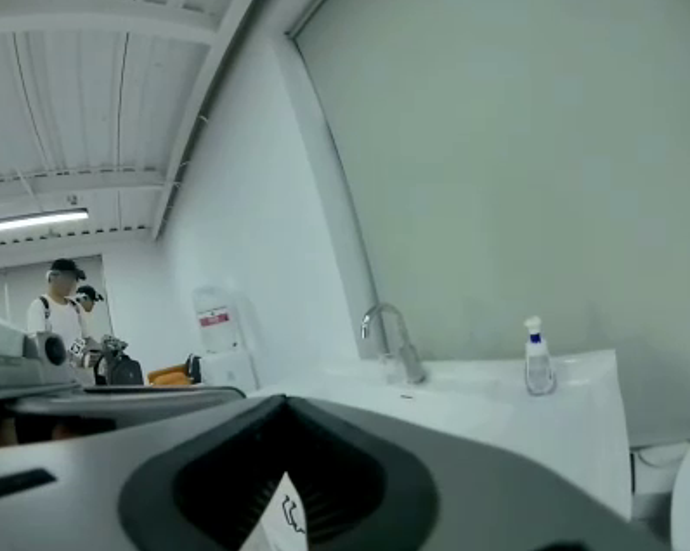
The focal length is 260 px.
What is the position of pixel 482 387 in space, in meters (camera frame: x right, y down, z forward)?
(0.363, 0.285, 0.631)

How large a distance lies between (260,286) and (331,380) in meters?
0.758

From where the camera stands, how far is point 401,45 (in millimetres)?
846

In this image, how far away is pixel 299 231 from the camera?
115.3 centimetres

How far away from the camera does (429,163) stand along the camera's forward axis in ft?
2.889

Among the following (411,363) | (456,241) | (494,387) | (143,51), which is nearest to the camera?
(494,387)

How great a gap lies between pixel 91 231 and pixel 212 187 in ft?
10.435

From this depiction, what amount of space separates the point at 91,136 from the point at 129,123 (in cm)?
39.4

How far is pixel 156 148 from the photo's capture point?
2108mm

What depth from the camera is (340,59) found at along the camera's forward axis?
3.420 ft

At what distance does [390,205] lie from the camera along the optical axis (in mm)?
1007

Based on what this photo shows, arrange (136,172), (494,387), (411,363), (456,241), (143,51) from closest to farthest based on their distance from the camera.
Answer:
(494,387) < (411,363) < (456,241) < (143,51) < (136,172)

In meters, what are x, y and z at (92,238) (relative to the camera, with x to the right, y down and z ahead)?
(-3.964, -0.604, 2.986)

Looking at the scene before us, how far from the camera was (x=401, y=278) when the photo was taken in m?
1.021

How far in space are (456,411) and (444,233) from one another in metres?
0.555

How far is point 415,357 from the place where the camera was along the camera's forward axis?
748mm

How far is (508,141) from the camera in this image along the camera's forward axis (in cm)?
70.0

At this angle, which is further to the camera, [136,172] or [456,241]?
[136,172]

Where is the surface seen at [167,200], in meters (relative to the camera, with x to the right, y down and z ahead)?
(-2.282, -1.001, 2.846)

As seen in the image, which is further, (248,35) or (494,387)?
(248,35)

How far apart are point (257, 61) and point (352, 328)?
1.546 metres

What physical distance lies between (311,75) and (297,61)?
0.407 ft

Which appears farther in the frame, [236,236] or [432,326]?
[236,236]
